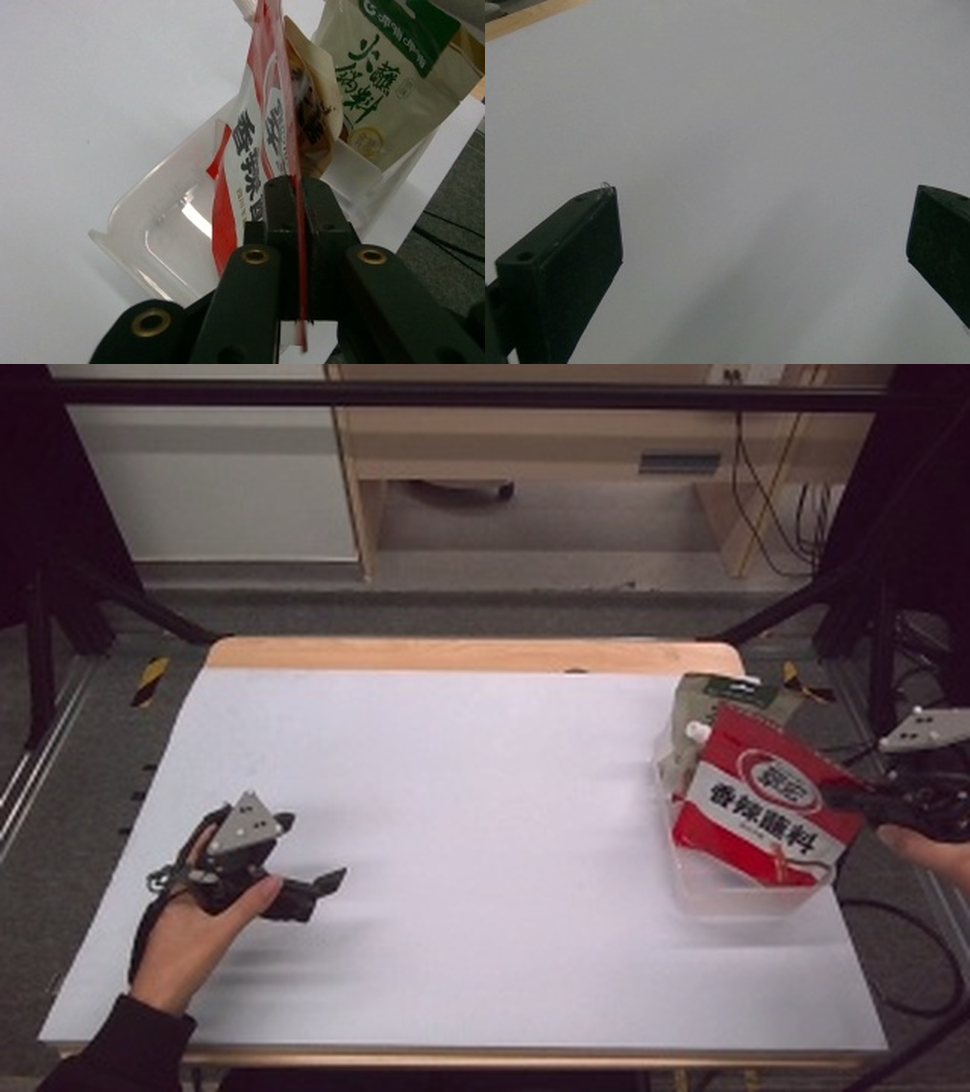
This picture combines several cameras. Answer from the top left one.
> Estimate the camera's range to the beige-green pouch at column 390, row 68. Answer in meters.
About 0.226 m.
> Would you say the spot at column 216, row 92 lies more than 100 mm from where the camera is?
Yes.
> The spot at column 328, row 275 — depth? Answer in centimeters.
About 7.6 cm.
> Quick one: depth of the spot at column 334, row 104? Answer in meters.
About 0.162 m.
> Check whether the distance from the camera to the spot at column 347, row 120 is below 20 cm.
No.
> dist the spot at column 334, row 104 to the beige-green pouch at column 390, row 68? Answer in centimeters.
About 9.6 cm.
